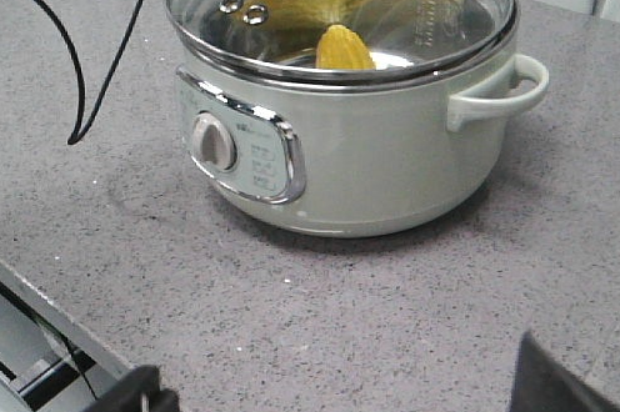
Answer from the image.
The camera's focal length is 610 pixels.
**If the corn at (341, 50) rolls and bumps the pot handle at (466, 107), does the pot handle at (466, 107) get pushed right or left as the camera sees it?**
right

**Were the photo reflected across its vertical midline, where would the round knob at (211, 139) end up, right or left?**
right

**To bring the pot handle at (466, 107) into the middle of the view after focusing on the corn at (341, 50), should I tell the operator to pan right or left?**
right

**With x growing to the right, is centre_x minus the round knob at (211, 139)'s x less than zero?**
no

